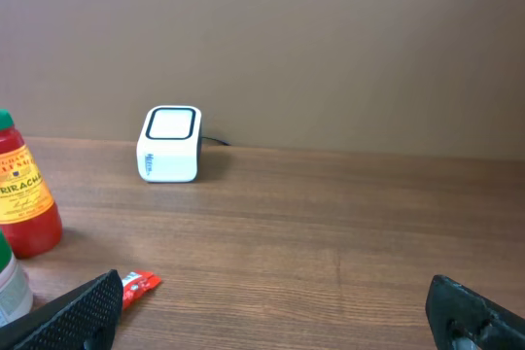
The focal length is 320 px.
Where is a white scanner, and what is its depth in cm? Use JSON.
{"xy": [168, 142], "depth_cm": 47.7}
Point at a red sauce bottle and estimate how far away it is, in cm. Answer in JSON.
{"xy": [17, 202], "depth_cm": 31.0}
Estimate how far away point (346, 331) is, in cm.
27.9
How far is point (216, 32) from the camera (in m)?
0.54
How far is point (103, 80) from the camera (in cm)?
58.3
